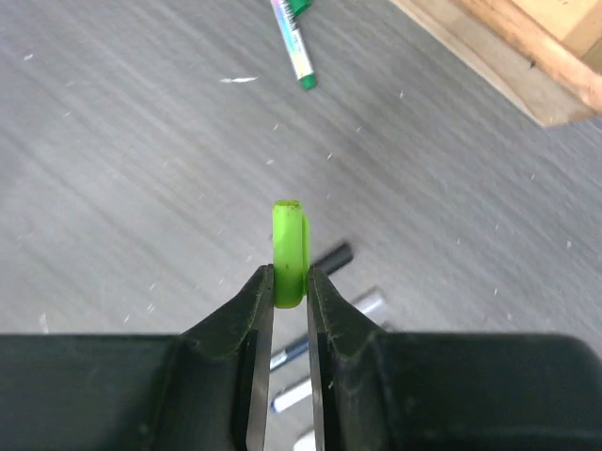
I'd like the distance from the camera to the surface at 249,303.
100 millimetres.
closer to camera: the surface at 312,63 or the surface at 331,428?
The surface at 331,428.
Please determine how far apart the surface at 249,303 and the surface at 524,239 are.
232 millimetres.
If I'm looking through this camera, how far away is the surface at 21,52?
270 millimetres.
